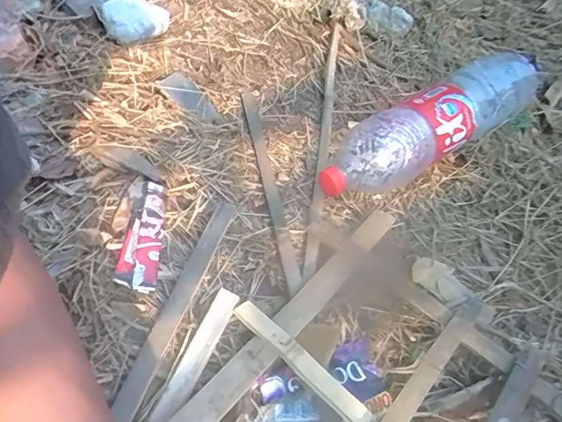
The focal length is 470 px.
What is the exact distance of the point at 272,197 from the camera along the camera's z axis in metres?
0.514

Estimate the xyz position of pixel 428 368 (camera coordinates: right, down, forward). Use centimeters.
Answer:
(11.9, 12.7, 38.0)

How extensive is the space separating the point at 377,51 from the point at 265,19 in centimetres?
17.6

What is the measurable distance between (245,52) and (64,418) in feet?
1.749

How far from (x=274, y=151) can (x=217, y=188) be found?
0.090m

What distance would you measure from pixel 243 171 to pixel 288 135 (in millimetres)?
83

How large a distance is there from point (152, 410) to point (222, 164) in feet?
0.846

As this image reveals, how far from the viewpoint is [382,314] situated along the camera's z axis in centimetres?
45.4

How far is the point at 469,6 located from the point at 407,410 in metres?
0.727

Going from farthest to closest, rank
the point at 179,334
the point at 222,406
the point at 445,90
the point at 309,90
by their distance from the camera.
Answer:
the point at 309,90, the point at 445,90, the point at 179,334, the point at 222,406

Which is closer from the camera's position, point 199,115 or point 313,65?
point 199,115

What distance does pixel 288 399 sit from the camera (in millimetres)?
392

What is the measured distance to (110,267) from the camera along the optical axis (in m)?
0.425

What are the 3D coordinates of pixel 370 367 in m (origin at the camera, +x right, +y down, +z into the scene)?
(0.079, 0.138, 0.418)

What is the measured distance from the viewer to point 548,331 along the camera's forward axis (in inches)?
17.98

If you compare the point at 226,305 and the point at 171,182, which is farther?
the point at 171,182

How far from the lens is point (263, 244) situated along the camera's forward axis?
18.82 inches

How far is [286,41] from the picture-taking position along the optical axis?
2.277ft

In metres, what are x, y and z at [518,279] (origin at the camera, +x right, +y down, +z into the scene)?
(0.246, 0.071, 0.491)

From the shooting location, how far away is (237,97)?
1.934 feet

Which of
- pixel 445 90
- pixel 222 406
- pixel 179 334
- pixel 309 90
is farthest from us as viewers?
pixel 309 90

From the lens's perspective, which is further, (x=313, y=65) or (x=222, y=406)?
(x=313, y=65)

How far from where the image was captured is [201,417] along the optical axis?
346mm
